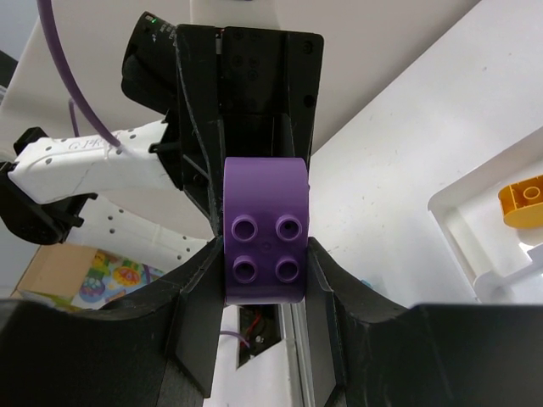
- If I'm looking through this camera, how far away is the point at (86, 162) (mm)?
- 347 mm
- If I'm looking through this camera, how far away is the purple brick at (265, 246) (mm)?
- 123 mm
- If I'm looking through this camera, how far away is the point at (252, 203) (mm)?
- 122 mm
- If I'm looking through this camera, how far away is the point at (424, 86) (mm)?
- 572 mm
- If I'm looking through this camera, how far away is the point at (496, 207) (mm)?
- 371 mm
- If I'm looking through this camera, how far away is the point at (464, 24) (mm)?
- 571 mm
